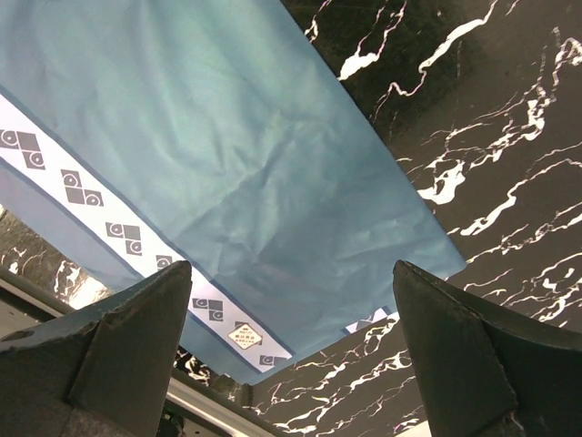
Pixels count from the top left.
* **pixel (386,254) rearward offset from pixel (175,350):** 20 cm
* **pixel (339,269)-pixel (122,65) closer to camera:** pixel (122,65)
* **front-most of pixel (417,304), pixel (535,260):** pixel (417,304)
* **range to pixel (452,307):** 9 cm
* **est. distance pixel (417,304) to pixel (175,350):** 9 cm
